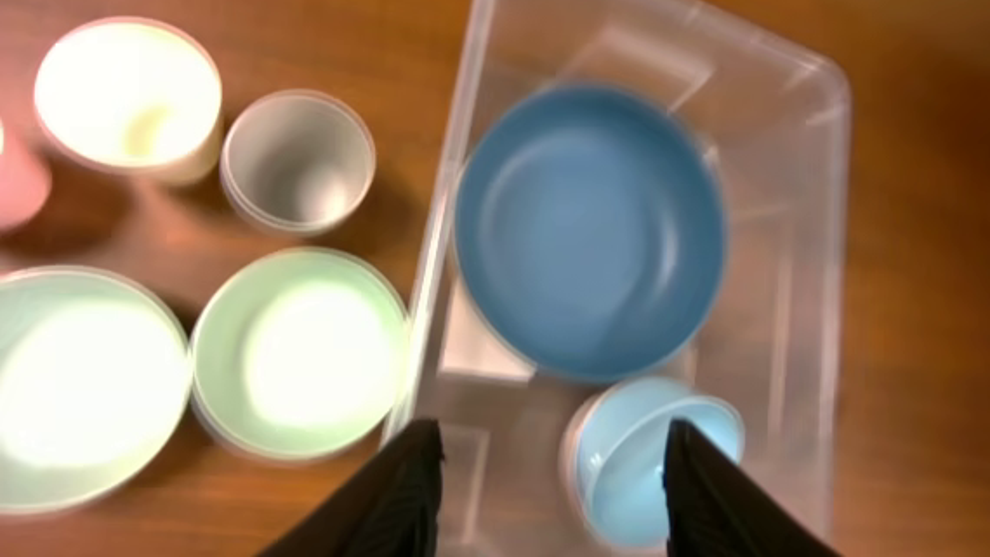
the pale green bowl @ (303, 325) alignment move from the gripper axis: 17 cm left, 14 cm down
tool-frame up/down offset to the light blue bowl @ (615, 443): 22 cm down
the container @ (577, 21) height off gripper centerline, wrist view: 4 cm up
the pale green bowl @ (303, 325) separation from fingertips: 32 cm
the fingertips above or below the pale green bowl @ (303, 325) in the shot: below
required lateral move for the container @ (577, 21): right
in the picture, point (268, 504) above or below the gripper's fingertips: below
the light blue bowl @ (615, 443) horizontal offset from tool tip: 4 cm right
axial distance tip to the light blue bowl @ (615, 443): 22 cm
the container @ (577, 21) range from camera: 38 cm
